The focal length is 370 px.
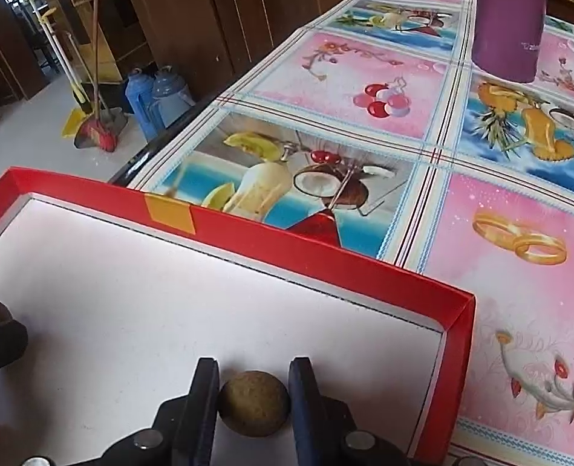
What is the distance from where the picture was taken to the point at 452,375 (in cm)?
10.3

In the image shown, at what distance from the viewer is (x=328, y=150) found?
0.215 meters

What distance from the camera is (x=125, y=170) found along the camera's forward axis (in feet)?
0.729

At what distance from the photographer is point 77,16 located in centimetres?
147.3

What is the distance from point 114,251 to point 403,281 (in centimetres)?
13.2

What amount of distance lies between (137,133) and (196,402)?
6.230 ft

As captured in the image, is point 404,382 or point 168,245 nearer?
point 404,382

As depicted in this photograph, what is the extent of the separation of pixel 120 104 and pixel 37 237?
1.928m

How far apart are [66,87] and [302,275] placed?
10.783 feet

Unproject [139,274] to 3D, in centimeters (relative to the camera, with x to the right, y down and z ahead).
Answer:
(-6.6, 1.8, 15.8)

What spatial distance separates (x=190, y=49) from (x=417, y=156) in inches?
55.07

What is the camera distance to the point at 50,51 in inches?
111.55

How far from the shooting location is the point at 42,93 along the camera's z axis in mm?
2673

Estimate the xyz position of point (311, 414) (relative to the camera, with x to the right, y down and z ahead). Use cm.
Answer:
(0.7, 4.4, 8.2)

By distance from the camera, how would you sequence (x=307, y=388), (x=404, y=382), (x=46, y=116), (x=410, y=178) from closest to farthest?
(x=307, y=388), (x=404, y=382), (x=410, y=178), (x=46, y=116)

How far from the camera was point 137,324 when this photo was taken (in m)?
0.142

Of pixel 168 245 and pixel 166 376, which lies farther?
pixel 168 245

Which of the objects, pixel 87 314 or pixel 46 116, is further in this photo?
pixel 46 116

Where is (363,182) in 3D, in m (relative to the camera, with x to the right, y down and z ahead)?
(0.041, -0.028, 0.196)

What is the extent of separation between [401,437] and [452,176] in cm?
14.0

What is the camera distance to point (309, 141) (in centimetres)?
22.0

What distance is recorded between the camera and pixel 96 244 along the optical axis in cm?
17.2

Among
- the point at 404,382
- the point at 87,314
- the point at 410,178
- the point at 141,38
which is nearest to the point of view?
the point at 404,382
